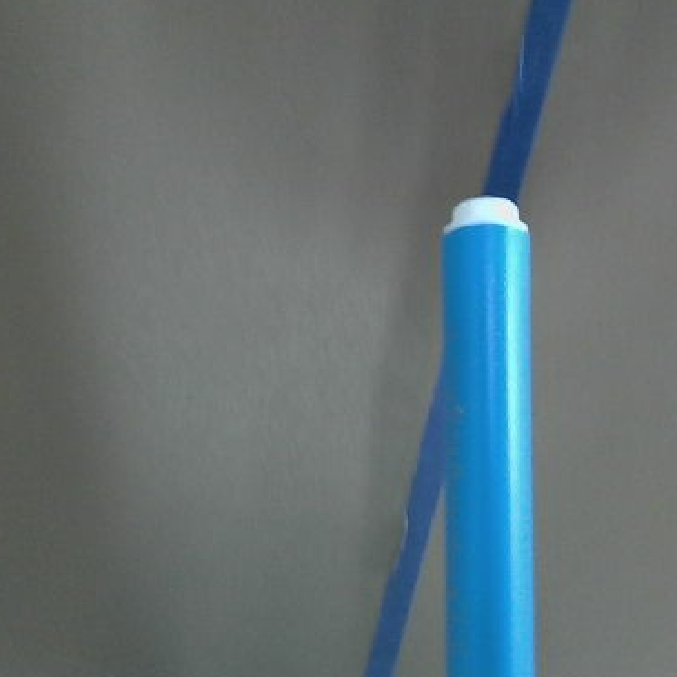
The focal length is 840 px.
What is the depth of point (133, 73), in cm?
20.6
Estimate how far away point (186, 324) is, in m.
0.240
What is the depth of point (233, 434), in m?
0.259
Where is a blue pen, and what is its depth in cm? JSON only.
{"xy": [486, 239], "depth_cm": 13.6}
